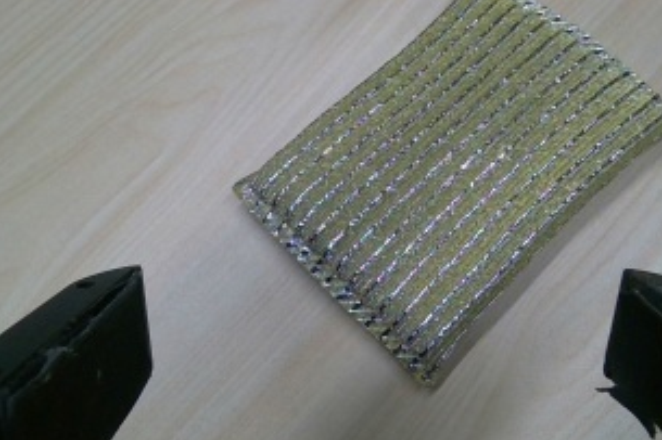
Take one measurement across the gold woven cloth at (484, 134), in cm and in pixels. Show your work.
Physical span ≈ 13.2 cm
Opposite edges: (329, 289), (584, 35)
Span in the image = √((584 − 329)² + (289 − 35)²) = 360 px
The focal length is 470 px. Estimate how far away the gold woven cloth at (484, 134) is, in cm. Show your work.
Distance from the camera = focal length × physical span / span in the image = 470 × 13.2 / 360 = 17.2 cm
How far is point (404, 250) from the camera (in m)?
0.160
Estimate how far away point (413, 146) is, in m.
0.169
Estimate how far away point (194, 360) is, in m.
0.164
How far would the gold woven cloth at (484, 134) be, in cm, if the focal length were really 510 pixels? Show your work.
Distance from the camera = focal length × physical span / span in the image = 510 × 13.2 / 360 = 18.7 cm
